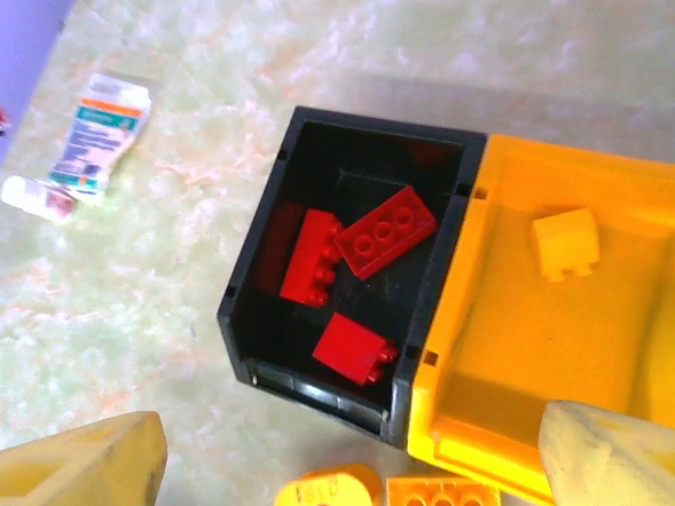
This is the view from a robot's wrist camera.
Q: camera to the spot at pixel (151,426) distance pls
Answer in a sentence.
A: That's 0.090 meters.
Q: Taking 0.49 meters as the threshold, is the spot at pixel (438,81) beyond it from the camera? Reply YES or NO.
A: NO.
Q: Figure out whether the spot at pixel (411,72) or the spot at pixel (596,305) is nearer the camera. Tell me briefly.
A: The spot at pixel (596,305), I think.
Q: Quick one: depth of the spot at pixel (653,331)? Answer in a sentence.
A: Its depth is about 0.244 meters.
